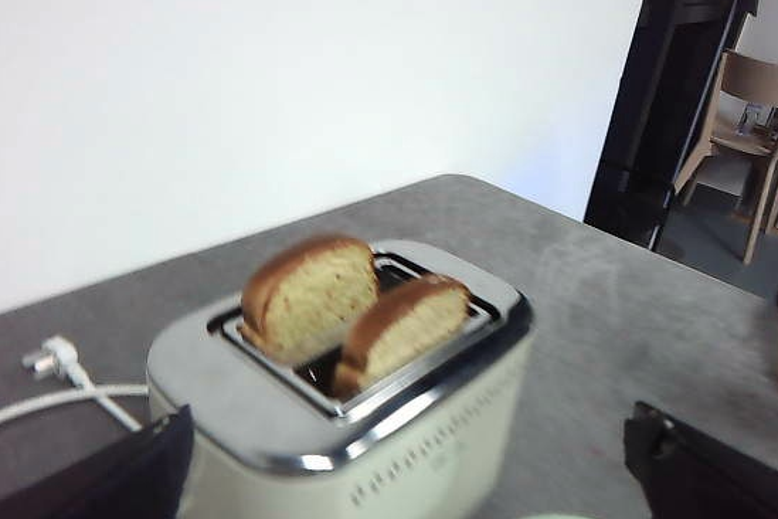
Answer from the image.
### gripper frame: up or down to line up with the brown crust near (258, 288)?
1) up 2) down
2) down

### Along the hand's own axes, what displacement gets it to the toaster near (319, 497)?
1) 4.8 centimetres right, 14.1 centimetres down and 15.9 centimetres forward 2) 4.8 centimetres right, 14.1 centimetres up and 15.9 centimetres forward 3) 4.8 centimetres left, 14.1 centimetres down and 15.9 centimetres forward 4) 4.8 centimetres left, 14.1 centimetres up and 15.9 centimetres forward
3) 4.8 centimetres left, 14.1 centimetres down and 15.9 centimetres forward

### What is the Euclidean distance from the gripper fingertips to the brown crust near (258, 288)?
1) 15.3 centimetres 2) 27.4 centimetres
2) 27.4 centimetres

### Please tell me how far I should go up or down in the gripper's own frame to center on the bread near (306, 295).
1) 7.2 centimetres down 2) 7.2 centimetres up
1) 7.2 centimetres down

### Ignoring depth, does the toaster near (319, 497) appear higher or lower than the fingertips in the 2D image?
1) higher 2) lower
2) lower

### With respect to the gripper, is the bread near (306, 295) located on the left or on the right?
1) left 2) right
1) left

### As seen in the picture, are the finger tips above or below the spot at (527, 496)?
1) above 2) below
1) above

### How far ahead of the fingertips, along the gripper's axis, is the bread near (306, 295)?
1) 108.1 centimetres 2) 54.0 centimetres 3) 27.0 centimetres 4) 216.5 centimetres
3) 27.0 centimetres

